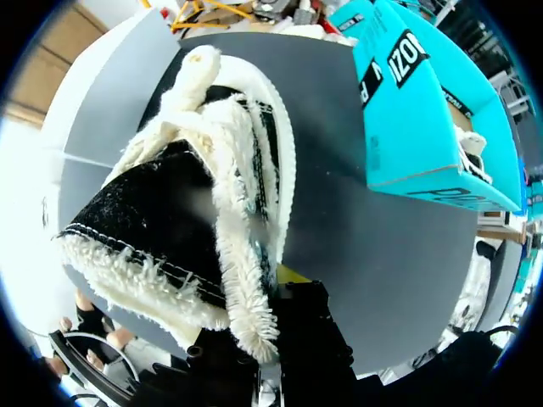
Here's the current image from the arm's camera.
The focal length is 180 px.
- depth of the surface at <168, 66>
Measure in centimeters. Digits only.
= 24.9
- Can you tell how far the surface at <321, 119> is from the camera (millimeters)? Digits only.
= 233
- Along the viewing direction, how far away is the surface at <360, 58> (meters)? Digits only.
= 0.206
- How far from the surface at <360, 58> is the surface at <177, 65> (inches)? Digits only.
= 13.5
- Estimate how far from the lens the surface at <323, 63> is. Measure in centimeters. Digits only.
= 23.7
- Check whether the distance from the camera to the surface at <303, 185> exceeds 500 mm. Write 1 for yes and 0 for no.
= 0
